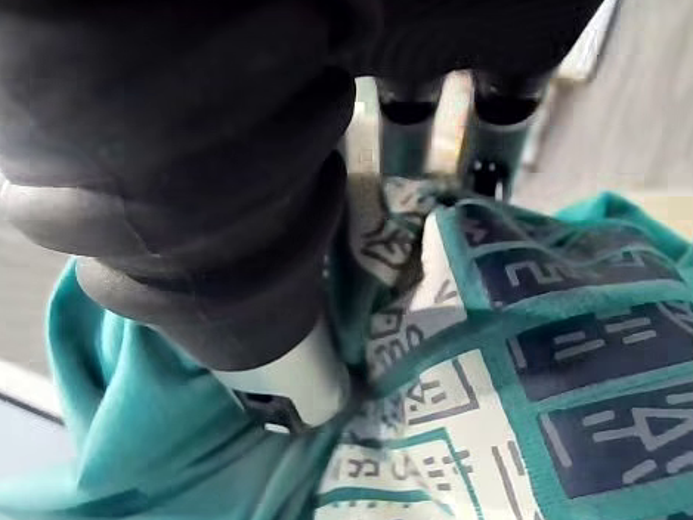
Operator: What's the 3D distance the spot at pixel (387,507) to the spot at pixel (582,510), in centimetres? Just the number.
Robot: 3.7
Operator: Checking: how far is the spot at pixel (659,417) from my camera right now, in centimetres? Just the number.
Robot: 7.4
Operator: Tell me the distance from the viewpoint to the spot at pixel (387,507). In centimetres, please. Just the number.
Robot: 9.2
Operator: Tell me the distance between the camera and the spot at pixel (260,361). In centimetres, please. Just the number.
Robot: 8.6
